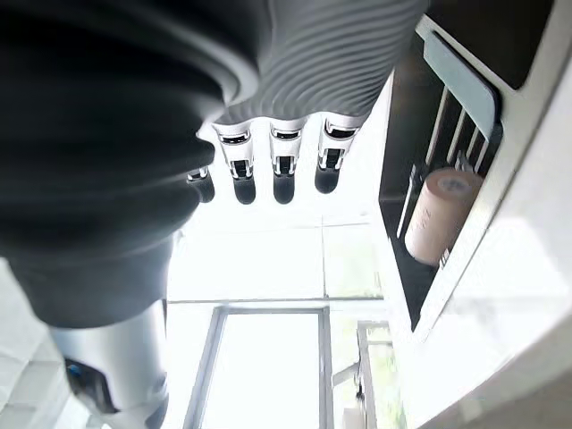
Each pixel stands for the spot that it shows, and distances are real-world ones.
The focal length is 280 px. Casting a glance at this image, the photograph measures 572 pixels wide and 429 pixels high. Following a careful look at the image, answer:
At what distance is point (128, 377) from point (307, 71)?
9.4 cm

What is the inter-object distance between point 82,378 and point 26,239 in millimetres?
36

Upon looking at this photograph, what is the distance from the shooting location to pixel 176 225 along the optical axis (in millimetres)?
62

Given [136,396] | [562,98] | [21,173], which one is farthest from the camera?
[562,98]

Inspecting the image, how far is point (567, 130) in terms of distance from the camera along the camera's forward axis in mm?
158

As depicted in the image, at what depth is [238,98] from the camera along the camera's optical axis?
3.10 inches

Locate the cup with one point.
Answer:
(438, 215)

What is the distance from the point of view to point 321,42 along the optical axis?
0.07 metres

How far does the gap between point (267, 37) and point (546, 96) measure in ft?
0.66

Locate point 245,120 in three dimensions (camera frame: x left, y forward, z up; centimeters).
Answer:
(1.1, 11.3, 4.4)

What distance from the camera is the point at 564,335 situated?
0.613ft

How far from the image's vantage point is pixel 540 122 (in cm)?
17.7

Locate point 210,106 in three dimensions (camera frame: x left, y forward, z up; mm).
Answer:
(14, 66, 28)

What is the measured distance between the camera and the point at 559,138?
16.3cm

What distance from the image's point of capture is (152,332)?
0.219 feet

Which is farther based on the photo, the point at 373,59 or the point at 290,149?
the point at 290,149

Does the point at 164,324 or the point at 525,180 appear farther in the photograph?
the point at 525,180

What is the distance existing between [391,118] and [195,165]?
541 mm
